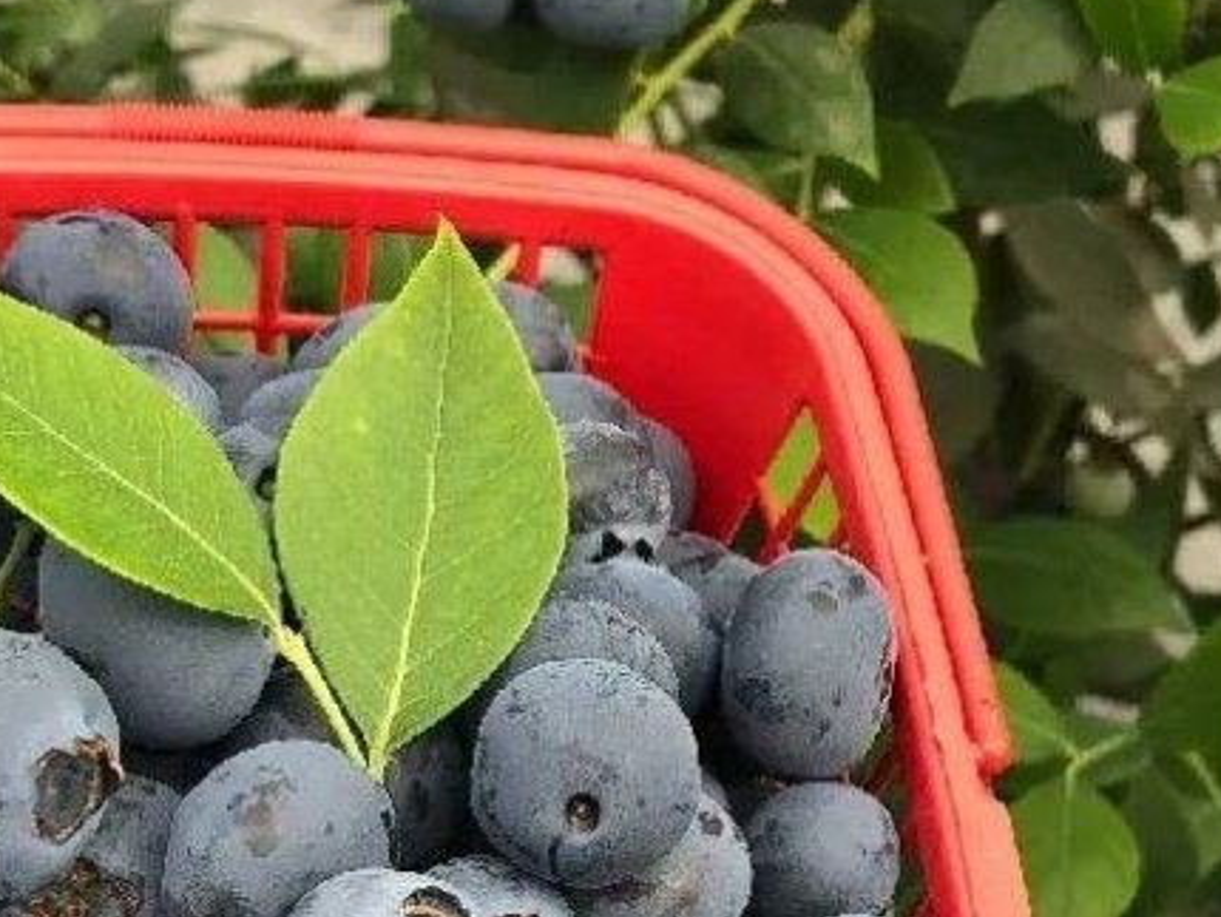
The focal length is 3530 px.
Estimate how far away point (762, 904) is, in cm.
25.6
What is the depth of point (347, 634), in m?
0.235
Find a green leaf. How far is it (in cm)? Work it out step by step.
Location: (424, 503)
Edges: (379, 770), (452, 231)
Apparent size = √((452 - 379)² + (770 - 231)²) = 544 px
Actual size ≈ 3.6 cm
Depth = focal length · actual size / apparent size = 3530 · 3.6 / 544 = 23.4 cm
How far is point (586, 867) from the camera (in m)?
0.234
